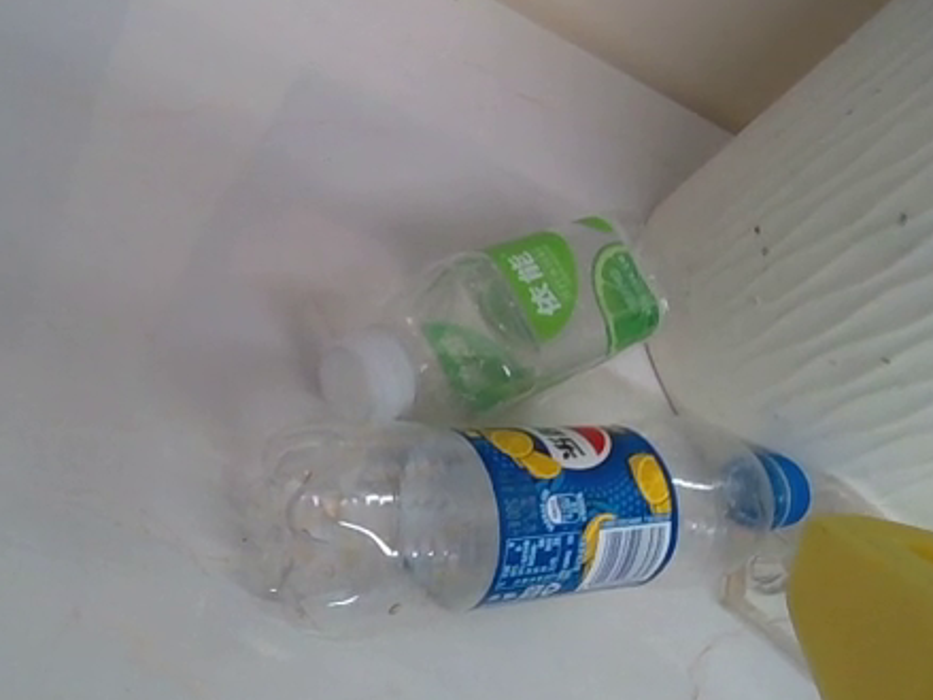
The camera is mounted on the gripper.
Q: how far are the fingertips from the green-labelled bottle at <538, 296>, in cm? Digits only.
22.3
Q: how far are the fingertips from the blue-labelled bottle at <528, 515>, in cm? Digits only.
17.3
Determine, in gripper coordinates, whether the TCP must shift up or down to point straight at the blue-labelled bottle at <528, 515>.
down
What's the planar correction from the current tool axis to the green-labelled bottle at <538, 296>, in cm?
right: 6.3 / down: 7.7
